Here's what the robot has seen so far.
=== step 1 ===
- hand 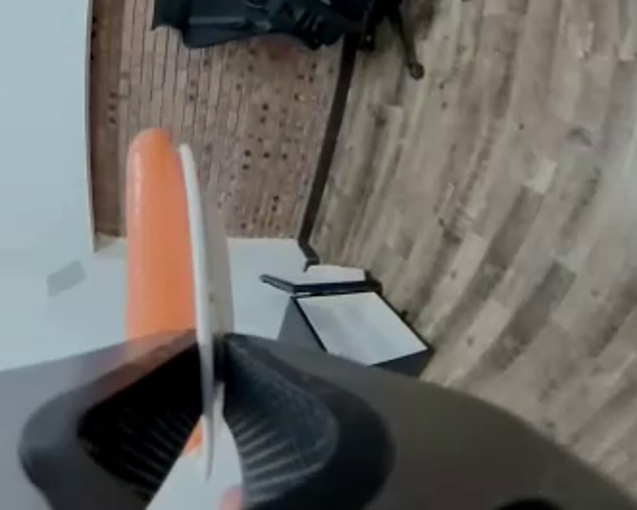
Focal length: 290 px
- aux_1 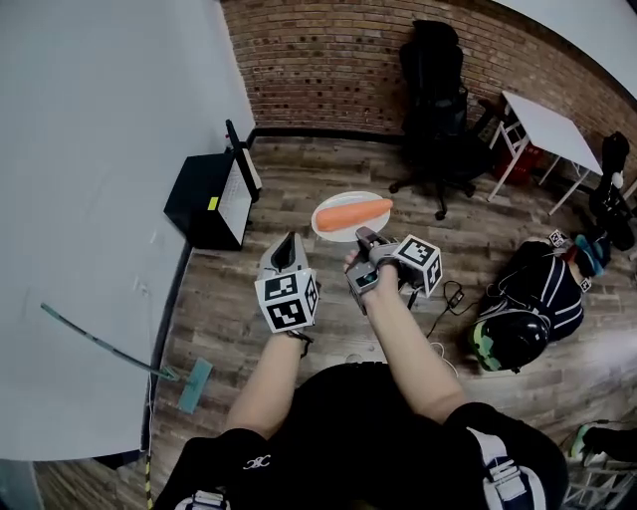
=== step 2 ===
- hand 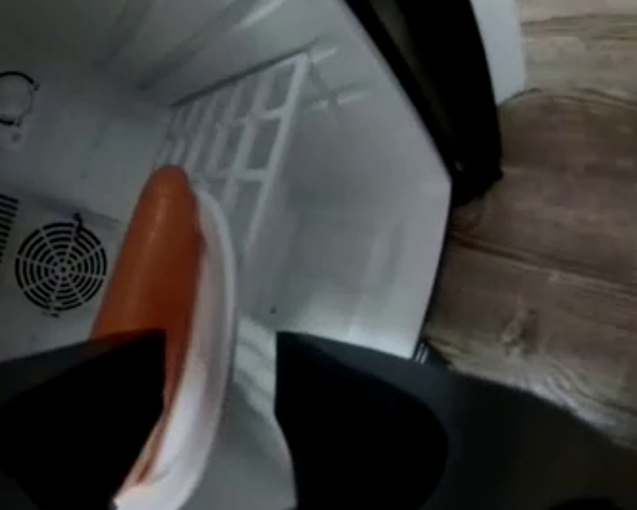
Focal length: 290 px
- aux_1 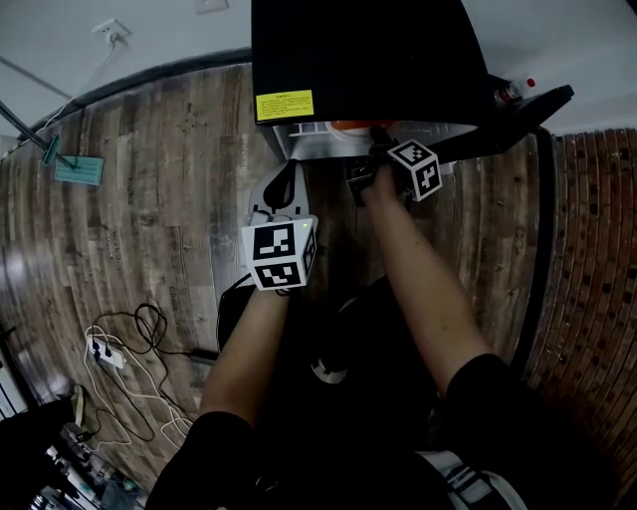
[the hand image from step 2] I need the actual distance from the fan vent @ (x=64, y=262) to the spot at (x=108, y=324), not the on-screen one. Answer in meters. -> 0.16 meters
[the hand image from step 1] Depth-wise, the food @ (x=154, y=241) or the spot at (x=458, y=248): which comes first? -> the food @ (x=154, y=241)
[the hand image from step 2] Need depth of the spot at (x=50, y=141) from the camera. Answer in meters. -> 0.15 meters
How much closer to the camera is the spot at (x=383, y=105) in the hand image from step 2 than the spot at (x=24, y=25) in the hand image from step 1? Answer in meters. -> 0.36 meters
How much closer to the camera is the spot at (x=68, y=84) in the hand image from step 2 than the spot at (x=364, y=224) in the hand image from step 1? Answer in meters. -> 1.47 meters
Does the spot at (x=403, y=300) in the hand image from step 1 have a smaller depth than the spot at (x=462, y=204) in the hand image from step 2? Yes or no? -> no
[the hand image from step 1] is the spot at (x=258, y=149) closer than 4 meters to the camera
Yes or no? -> yes
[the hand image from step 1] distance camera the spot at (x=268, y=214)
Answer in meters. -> 1.85 meters
